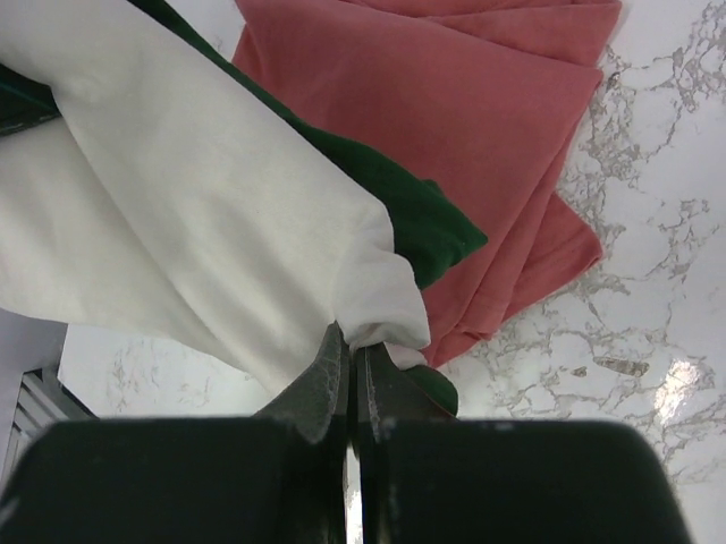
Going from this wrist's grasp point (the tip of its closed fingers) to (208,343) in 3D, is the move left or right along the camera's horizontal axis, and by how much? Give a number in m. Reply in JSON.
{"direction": "left", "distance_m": 0.064}

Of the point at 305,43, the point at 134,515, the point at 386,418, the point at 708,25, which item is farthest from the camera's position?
the point at 305,43

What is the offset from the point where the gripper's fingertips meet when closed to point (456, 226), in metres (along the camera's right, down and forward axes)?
(0.039, -0.039, 0.025)

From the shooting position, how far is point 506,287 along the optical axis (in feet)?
0.842

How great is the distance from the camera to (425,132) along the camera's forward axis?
25.9 cm

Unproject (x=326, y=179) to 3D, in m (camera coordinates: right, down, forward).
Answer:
(-0.012, -0.032, 0.151)

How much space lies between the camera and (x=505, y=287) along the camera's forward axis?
0.257 m

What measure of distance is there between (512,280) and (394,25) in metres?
0.162

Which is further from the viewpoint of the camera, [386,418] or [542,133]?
[542,133]

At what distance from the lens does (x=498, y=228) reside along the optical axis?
24.8 centimetres

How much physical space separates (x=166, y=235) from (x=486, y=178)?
0.169 metres

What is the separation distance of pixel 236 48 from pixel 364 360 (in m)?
0.329

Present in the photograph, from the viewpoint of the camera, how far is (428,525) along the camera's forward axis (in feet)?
0.096

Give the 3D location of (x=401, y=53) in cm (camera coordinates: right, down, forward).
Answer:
(2.3, -12.7, 25.5)

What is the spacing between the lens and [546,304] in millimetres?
259

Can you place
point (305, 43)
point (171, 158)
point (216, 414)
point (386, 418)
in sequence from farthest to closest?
point (216, 414)
point (305, 43)
point (171, 158)
point (386, 418)

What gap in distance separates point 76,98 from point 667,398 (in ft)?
1.056

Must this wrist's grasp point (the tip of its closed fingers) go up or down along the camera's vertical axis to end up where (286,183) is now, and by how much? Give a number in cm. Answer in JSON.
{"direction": "up", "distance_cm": 5.2}

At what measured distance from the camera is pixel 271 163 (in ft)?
0.518

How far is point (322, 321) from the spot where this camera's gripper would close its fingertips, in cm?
1.3

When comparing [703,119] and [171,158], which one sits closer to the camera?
[171,158]

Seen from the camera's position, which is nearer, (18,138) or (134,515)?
(134,515)

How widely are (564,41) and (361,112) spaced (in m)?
0.117

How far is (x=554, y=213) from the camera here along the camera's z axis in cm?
25.0

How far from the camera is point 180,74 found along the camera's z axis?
169mm

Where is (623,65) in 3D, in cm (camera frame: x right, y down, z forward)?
(13.9, -11.0, 23.3)
